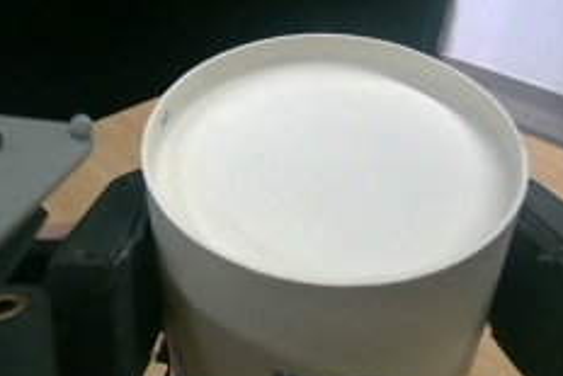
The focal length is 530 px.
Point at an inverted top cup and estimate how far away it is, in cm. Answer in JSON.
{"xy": [331, 183], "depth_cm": 7.5}
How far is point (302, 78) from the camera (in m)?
0.09
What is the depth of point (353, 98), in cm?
8.7
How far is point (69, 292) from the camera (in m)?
0.07
